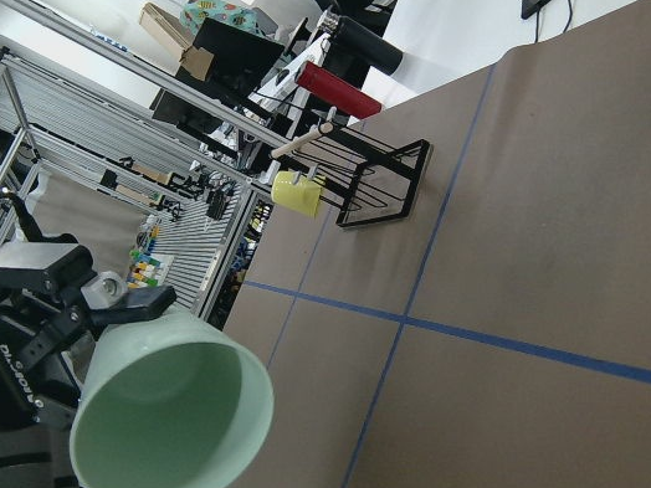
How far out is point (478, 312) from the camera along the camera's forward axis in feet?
2.15

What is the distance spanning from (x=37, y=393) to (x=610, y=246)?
0.48m

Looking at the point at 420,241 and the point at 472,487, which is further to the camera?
the point at 420,241

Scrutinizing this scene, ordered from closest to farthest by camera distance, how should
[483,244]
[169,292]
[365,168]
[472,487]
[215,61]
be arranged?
[169,292], [472,487], [483,244], [365,168], [215,61]

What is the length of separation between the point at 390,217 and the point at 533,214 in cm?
30.7

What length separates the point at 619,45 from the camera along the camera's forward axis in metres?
0.63

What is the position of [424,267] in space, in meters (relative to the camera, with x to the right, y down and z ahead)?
(0.134, 0.032, 0.789)

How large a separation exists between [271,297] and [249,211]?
0.83 m

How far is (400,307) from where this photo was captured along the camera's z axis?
801mm

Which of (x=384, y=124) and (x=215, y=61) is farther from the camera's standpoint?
(x=215, y=61)

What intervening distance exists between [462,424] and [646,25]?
0.46m

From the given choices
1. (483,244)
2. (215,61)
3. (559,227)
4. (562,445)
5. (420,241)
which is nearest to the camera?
(562,445)

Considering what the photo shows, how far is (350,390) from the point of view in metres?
0.83

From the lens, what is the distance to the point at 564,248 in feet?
1.91

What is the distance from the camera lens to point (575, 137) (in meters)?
0.63

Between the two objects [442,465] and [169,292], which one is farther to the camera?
[442,465]

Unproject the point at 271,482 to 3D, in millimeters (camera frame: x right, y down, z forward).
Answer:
(-86, 379, 924)

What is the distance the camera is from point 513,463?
532 millimetres

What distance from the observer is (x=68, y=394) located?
0.32m

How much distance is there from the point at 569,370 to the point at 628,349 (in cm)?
5.7

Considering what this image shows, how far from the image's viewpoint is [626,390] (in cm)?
46.4

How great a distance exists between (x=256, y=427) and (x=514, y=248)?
0.45 m

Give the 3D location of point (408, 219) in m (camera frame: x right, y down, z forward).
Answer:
(0.126, -0.038, 0.884)
